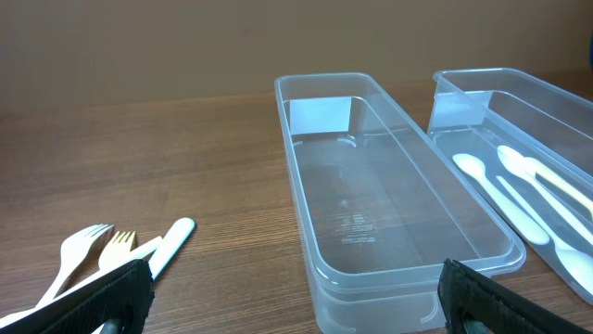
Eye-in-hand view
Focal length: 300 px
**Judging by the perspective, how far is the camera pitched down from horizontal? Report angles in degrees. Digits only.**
37

